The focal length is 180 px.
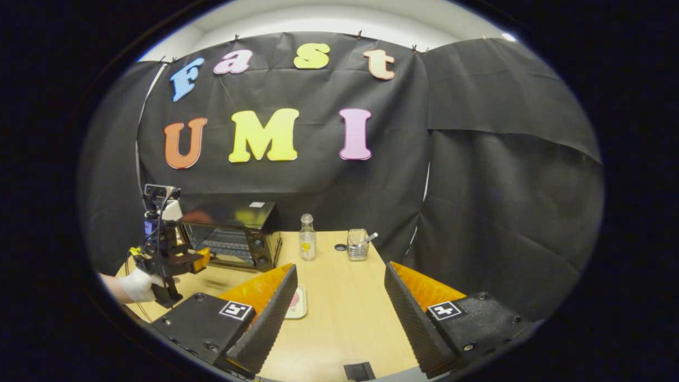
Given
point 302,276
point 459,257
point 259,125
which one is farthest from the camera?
point 259,125

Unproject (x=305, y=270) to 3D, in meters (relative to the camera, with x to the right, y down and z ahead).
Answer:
(-0.113, 0.296, 0.520)

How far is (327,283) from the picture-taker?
1.523ft

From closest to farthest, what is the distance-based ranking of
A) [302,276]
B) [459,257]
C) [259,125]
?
1. [302,276]
2. [459,257]
3. [259,125]

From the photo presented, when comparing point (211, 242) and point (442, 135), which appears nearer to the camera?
point (211, 242)

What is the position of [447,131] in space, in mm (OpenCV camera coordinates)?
(536, -342, 720)

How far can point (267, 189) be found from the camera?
2.660 ft

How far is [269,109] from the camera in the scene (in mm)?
738

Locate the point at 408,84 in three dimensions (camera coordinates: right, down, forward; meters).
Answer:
(0.401, -0.708, 0.798)

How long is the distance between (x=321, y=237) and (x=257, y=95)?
856 millimetres

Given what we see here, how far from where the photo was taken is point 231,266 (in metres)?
0.476

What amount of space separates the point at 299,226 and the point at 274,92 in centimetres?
79.9

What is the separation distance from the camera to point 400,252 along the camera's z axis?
38.79 inches

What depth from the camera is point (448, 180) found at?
0.738 m

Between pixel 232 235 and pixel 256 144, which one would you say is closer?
pixel 232 235

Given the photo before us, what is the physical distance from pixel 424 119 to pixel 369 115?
327mm

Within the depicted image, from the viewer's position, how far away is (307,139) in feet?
2.607

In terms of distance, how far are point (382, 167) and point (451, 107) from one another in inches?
20.89

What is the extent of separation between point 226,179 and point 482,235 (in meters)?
1.189

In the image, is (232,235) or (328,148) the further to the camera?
(328,148)

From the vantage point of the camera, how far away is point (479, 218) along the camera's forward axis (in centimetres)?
54.9

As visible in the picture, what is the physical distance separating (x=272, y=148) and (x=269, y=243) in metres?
0.511

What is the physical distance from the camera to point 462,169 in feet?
2.122
